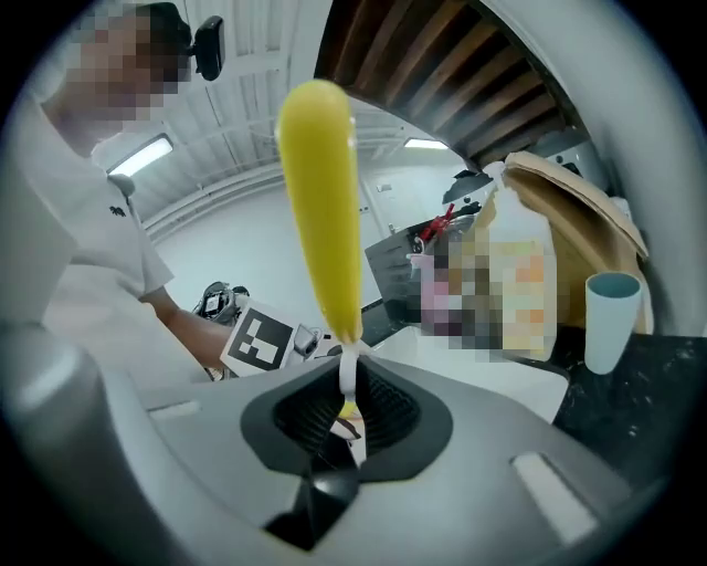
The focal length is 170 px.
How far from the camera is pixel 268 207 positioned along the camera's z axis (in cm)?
216.0

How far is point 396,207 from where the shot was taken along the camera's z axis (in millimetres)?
2752

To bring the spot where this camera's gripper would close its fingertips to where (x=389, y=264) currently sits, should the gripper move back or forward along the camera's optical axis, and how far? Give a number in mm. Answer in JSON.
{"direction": "forward", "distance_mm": 844}

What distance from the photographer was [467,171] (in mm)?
1003

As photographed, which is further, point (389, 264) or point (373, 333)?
point (389, 264)

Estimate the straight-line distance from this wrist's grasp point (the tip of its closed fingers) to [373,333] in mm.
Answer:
481

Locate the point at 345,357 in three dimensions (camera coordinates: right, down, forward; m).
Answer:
(-0.005, 0.049, 0.094)

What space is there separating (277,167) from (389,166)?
1970 millimetres

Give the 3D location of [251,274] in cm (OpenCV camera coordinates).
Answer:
(-142.2, -2.5, 210.5)

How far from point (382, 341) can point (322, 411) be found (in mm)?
438

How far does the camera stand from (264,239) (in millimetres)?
2154

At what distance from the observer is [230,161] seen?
1.566 metres

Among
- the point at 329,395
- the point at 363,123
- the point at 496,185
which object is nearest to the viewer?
the point at 329,395

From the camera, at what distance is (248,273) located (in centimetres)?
209.3

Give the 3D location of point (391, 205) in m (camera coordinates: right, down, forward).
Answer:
(0.650, -1.237, 2.729)

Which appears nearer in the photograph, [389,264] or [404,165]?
[389,264]

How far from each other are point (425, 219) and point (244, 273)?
3.150 metres

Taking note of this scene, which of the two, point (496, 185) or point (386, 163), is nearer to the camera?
point (496, 185)

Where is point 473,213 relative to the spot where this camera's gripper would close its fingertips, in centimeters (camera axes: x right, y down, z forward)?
(82.5, -48.2, 85.9)

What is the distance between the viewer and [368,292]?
2.586 metres

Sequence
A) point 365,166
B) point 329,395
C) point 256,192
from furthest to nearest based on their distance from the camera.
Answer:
1. point 365,166
2. point 256,192
3. point 329,395

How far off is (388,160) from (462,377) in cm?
342.8

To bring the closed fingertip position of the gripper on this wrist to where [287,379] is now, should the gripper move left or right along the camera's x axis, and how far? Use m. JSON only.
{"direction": "left", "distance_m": 0.025}

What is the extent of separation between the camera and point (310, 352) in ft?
0.607

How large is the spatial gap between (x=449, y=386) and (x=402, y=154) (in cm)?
378.1

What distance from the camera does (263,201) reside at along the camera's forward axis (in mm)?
2134

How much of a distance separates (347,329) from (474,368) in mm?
305
